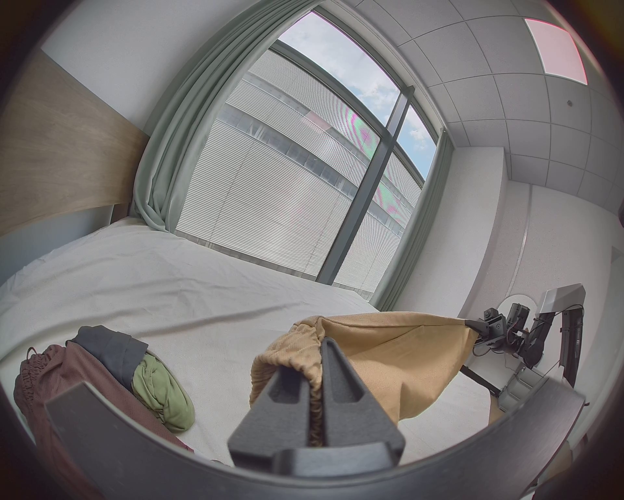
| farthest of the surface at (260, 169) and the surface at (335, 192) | surface at (335, 192) |
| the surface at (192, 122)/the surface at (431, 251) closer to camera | surface at (192, 122) |
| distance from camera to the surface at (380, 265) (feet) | 6 |
